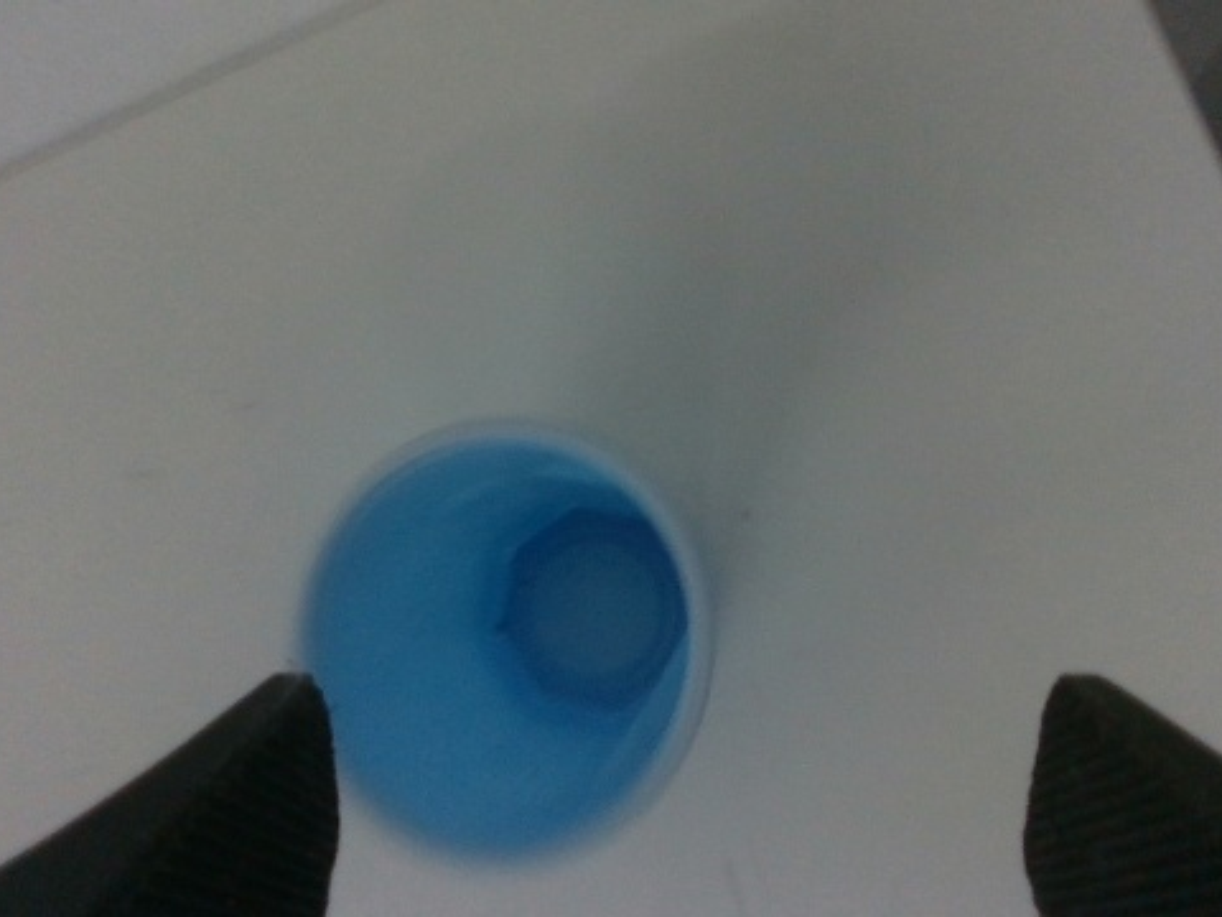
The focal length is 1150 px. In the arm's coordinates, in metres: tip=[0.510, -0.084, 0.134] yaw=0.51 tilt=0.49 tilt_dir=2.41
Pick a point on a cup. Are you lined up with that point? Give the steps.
Cup: at (505, 640)
Where the gripper would land: (751, 683)
Error right in the picture ≈ -0.054 m
Error up in the picture ≈ 0.008 m
Picture right, in the arm's axes = (cos(yaw), sin(yaw)) = (cos(0.51), sin(0.51)) = (0.873, 0.488)
Picture up, in the arm's axes = (-sin(yaw), cos(yaw)) = (-0.488, 0.873)
Move = error right * picture right + error up * picture up = -0.054 * (0.873, 0.488) + 0.008 * (-0.488, 0.873) = (-0.051, -0.019) m
New position = tip + move = (0.510, -0.084) + (-0.051, -0.019) = (0.459, -0.103) m
Distance to move = sqrt((-0.051)^2 + (-0.019)^2) = 0.054 m
Lined up (within 0.02 m)? 0.054 >= 0.02, so no
